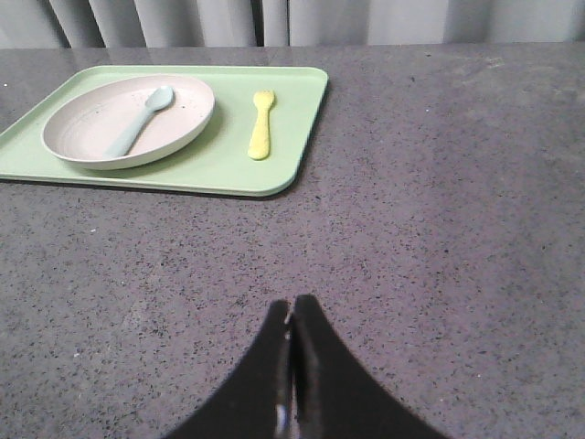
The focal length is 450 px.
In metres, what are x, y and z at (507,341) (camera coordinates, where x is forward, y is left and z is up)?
(0.297, -0.143, -0.087)

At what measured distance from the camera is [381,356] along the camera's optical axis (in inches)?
11.71

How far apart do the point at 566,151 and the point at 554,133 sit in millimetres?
32

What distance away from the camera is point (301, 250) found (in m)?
0.376

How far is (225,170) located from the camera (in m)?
0.467

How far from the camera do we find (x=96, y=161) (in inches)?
17.80

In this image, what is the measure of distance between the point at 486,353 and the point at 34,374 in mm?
304

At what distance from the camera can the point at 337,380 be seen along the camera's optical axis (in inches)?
2.98

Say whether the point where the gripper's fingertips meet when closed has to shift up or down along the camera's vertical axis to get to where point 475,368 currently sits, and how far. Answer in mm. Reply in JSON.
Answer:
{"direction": "down", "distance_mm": 68}

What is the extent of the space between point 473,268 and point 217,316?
197 millimetres

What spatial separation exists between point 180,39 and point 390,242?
0.572 m

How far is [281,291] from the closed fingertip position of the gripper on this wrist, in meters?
0.232

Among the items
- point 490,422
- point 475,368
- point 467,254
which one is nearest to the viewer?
point 490,422

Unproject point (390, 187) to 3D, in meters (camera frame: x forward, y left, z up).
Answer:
(0.425, -0.096, 0.020)

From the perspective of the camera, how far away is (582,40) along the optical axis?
62.6 centimetres

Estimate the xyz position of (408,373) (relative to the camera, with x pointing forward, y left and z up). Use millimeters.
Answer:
(287, -75, -104)

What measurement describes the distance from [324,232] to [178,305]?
134 mm

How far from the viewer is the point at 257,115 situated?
0.548 metres

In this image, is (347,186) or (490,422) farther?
(347,186)

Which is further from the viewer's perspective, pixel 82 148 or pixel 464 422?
pixel 82 148

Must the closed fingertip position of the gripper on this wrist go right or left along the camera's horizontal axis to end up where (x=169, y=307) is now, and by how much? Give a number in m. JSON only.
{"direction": "left", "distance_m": 0.094}

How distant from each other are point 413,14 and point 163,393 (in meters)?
0.595

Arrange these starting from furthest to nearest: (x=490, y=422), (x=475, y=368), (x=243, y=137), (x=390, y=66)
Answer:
(x=390, y=66) > (x=243, y=137) > (x=475, y=368) > (x=490, y=422)

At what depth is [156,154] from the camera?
46.3 cm

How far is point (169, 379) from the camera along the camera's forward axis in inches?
11.81

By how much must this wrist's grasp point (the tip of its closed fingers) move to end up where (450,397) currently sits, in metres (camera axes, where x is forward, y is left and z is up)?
(0.157, -0.094, -0.082)

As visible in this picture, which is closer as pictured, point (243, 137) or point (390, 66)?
point (243, 137)
